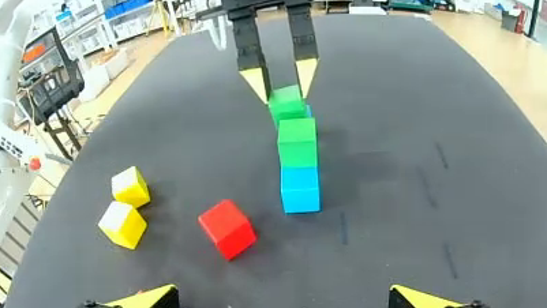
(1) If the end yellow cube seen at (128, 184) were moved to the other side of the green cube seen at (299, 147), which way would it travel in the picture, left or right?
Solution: right
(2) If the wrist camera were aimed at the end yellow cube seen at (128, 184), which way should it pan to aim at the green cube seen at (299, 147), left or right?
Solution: right
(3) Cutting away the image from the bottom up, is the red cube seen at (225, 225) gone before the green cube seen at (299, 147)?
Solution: yes
